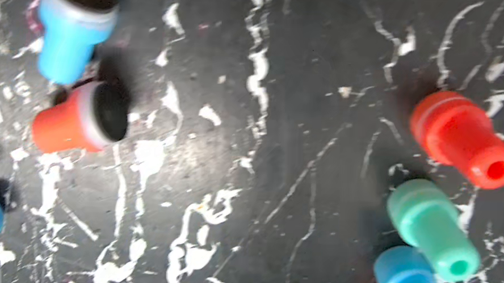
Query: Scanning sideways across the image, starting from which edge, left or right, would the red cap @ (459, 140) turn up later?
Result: left
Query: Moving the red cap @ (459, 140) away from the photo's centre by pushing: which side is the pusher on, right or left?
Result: left
